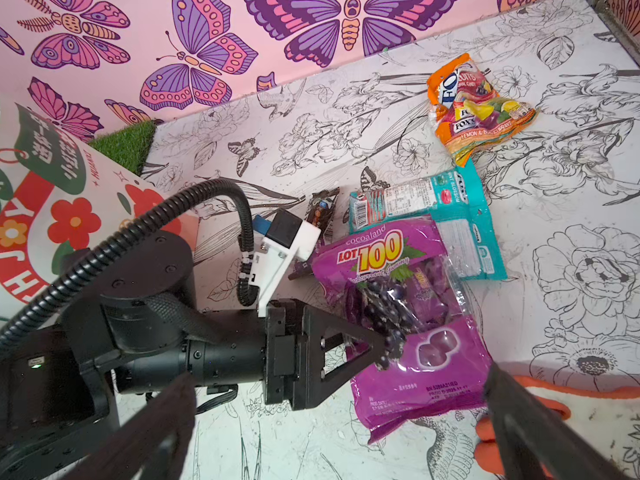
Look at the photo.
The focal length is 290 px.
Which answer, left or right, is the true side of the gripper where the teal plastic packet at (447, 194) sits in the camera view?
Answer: right
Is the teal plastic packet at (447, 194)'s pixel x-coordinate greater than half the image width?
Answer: yes
